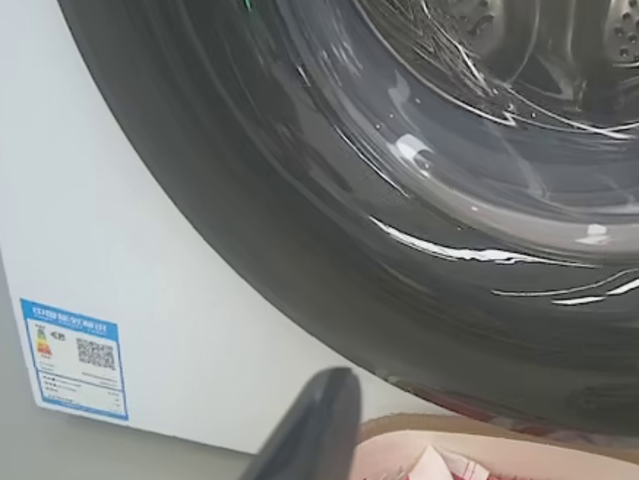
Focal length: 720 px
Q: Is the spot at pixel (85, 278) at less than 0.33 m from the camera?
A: no
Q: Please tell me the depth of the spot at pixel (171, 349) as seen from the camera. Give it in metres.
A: about 0.567 m
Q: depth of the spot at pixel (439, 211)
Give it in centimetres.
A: about 40.6 cm
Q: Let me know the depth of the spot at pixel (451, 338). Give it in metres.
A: about 0.411 m
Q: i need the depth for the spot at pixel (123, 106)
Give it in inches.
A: about 16.5 in
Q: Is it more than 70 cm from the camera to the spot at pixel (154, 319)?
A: no
